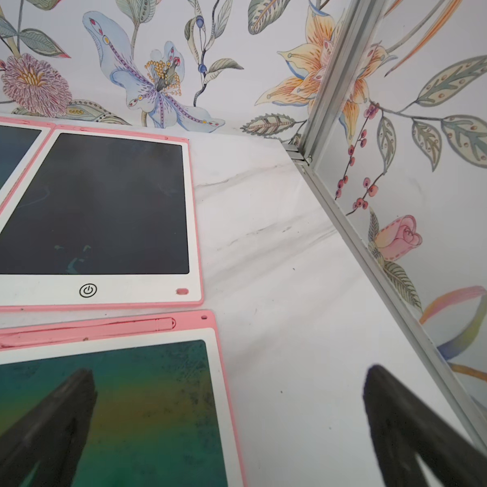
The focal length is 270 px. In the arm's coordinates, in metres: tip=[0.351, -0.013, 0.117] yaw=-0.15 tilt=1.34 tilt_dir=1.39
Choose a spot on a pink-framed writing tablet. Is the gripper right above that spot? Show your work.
Pink-framed writing tablet: pixel (156, 418)
Going straight down, the gripper lands at: (198, 466)
Gap right in the image ≈ -0.029 m
Gap up in the image ≈ 0.020 m
Image right, in the arm's axes = (cos(yaw), sin(yaw)) = (cos(-0.15), sin(-0.15)) = (0.989, -0.149)
Image up, in the arm's axes = (-sin(yaw), cos(yaw)) = (0.149, 0.989)
Move = gap right × image right + gap up × image up = -0.029 × (0.989, -0.149) + 0.020 × (0.149, 0.989) = (-0.026, 0.024) m
New position = tip + move = (0.351, -0.013) + (-0.026, 0.024) = (0.325, 0.011) m
Length of the move = √((-0.026)² + 0.024²) = 0.035 m
Lined up (within 0.02 m)? 0.035 ≥ 0.02, so no
